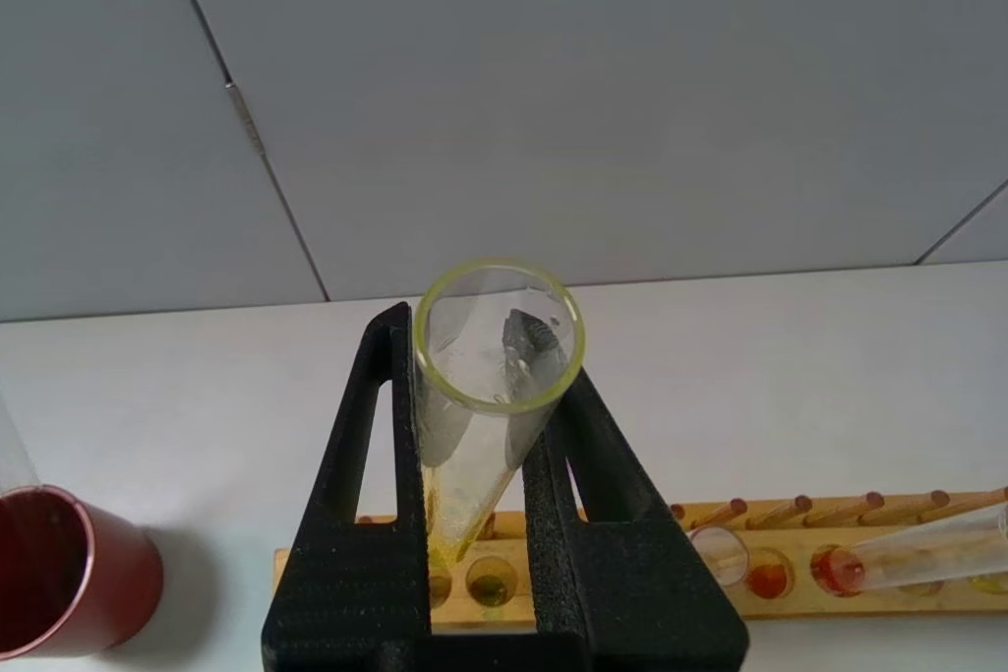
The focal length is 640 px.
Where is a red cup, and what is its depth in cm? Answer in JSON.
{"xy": [50, 569], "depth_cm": 37.1}
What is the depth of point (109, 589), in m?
0.321
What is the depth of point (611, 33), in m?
0.264
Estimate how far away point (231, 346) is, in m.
0.462
